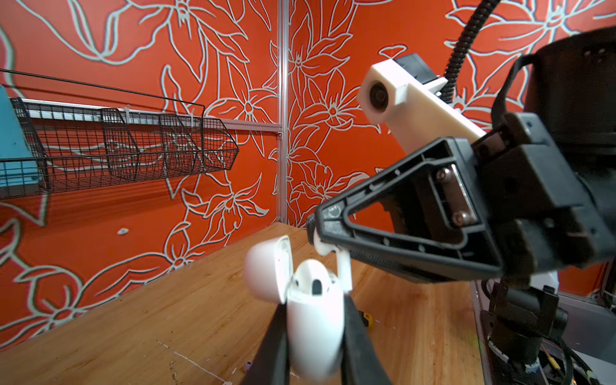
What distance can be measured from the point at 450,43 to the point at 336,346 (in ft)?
2.628

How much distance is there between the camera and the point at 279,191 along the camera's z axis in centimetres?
100.8

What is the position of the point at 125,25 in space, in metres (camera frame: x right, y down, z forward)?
(-0.415, -0.327, 0.473)

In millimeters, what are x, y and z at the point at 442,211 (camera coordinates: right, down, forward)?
(64, 12, 106)

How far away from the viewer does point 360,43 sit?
0.749 meters

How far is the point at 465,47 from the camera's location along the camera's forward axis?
0.150 m

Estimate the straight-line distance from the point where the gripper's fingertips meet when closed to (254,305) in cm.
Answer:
47.0

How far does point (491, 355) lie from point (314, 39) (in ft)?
3.207

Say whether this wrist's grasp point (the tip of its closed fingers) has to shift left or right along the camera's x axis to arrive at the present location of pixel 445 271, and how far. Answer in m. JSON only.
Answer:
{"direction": "right", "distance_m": 0.061}

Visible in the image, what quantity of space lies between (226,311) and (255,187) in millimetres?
485

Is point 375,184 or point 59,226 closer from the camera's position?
point 375,184

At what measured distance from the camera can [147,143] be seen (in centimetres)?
53.9

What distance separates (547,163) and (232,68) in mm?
807

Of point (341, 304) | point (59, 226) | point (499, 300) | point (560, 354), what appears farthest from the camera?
point (59, 226)

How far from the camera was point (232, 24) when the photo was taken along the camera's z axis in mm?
695

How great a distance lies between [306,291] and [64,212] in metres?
0.623

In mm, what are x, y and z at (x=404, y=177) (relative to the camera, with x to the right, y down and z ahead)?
(47, -4, 111)

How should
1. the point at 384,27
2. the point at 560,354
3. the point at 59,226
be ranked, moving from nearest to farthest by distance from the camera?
the point at 560,354
the point at 59,226
the point at 384,27

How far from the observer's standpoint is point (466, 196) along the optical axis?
10.1cm

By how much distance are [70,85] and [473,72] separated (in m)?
0.948

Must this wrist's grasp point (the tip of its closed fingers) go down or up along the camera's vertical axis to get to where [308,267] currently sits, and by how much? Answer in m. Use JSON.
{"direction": "up", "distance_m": 0.022}

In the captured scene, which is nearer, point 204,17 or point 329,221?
point 329,221

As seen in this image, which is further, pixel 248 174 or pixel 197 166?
pixel 248 174

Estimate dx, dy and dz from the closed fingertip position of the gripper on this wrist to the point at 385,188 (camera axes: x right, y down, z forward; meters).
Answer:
(0.037, -0.049, 0.015)

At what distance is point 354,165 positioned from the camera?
0.828 meters

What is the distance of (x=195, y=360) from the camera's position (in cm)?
37.1

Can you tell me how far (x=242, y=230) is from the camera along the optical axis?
2.785 ft
